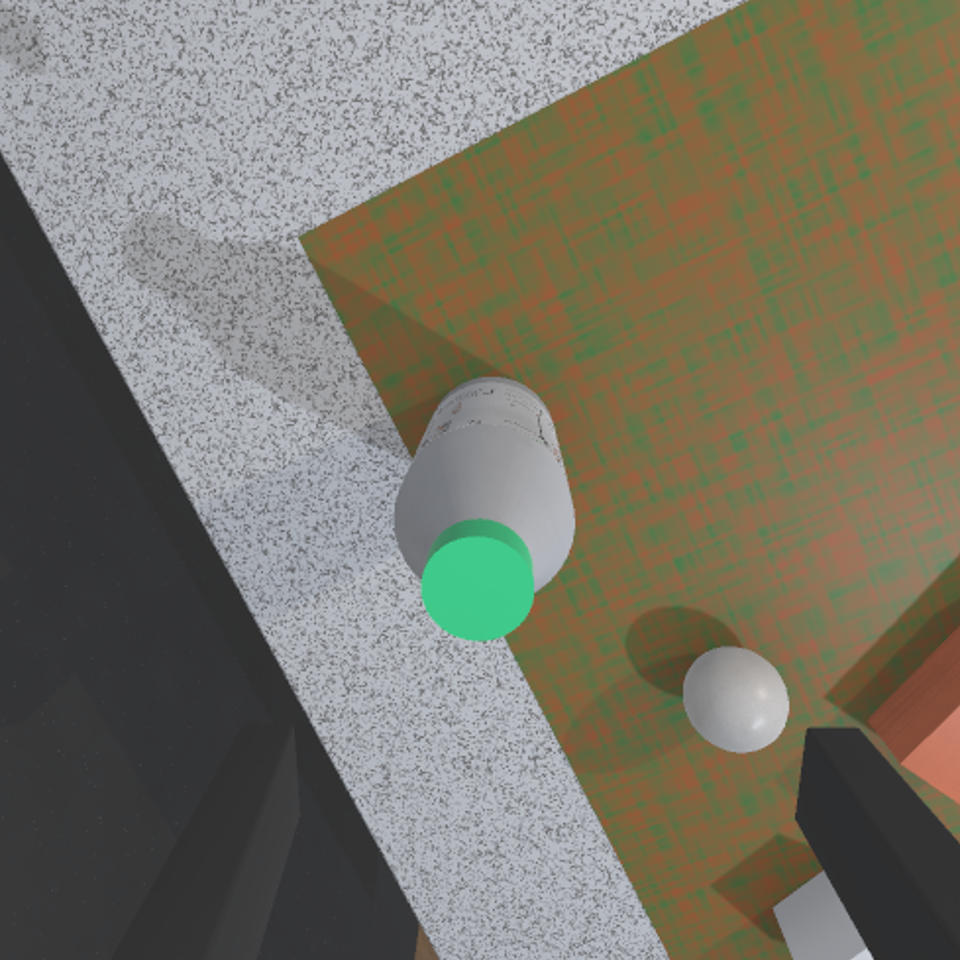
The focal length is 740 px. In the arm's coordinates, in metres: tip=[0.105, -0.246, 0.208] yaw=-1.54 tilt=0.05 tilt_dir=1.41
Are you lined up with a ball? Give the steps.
Ball: pixel (735, 699)
Where the gripper would land: (526, 481)
Offset right in the image ≈ 0.095 m
Offset up in the image ≈ -0.126 m
Image right, in the arm's axes = (cos(yaw), sin(yaw)) = (cos(-1.54), sin(-1.54)) = (0.031, -1.000)
Image up, in the arm's axes = (-sin(yaw), cos(yaw)) = (1.000, 0.031)
Move = offset right * image right + offset up * image up = 0.095 * (0.031, -1.000) + (-0.126) * (1.000, 0.031) = (-0.123, -0.099) m
New position = tip + move = (0.105, -0.246) + (-0.123, -0.099) = (-0.018, -0.345) m
Distance to move = sqrt((-0.123)^2 + (-0.099)^2) = 0.158 m
Lined up (within 0.02 m)? 0.158 >= 0.02, so no
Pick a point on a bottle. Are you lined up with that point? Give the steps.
Bottle: pixel (483, 509)
Where the gripper would land: (526, 481)
Offset right in the image ≈ -0.013 m
Offset up in the image ≈ -0.004 m
Image right, in the arm's axes = (cos(yaw), sin(yaw)) = (cos(-1.54), sin(-1.54)) = (0.031, -1.000)
Image up, in the arm's axes = (-sin(yaw), cos(yaw)) = (1.000, 0.031)
Move = offset right * image right + offset up * image up = -0.013 * (0.031, -1.000) + (-0.004) * (1.000, 0.031) = (-0.004, 0.013) m
New position = tip + move = (0.105, -0.246) + (-0.004, 0.013) = (0.101, -0.233) m
Distance to move = sqrt((-0.004)^2 + 0.013^2) = 0.014 m
Lined up (within 0.02 m)? 0.014 < 0.02, so yes
